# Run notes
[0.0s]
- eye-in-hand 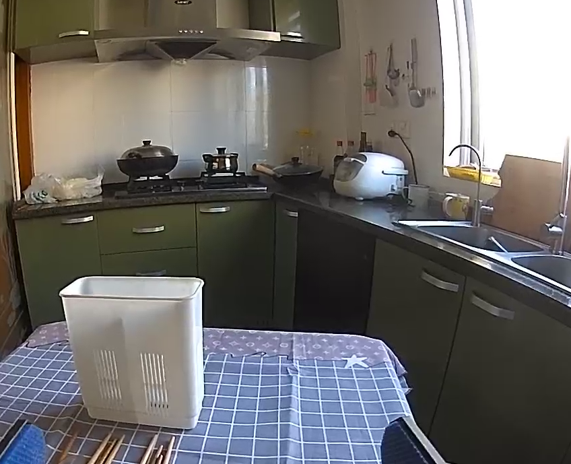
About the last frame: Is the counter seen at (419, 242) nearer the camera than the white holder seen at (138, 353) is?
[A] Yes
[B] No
B
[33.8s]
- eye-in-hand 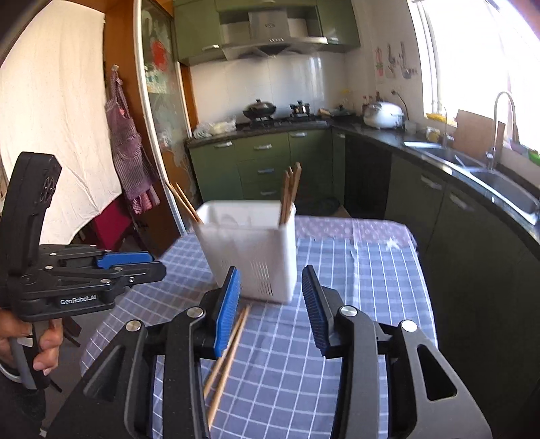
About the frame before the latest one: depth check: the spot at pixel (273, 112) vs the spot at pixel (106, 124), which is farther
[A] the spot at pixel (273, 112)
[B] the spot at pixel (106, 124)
A
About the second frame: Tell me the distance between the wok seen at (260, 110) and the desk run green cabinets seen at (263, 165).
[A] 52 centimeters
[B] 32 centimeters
A
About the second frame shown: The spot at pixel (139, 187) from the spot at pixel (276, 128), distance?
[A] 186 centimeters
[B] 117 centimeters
B
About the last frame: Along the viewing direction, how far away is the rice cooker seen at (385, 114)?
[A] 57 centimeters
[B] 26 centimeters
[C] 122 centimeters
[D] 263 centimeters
C
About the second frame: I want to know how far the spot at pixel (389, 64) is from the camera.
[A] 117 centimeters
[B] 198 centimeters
A
